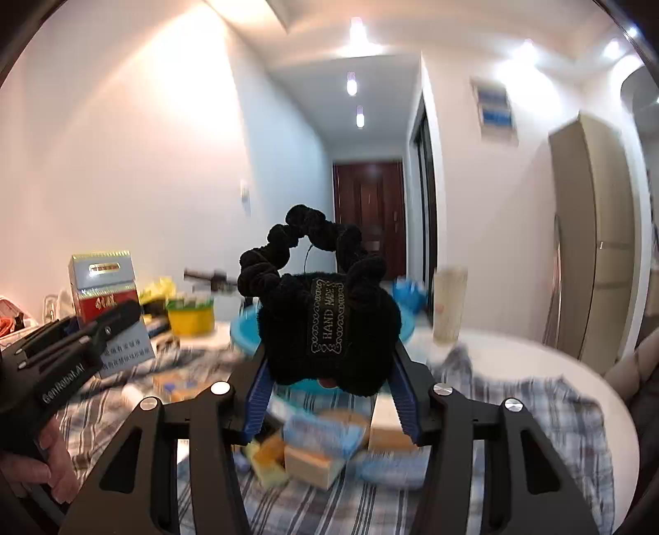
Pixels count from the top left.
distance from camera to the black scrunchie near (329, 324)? The estimated depth of the black scrunchie near (329, 324) from the camera is 9.4 cm.
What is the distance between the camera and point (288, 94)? Relative to the camera, point (288, 94) sits at a depth of 208.7 cm.
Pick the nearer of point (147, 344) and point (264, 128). Point (147, 344) and point (264, 128) differ in depth, and the closer of them is point (147, 344).
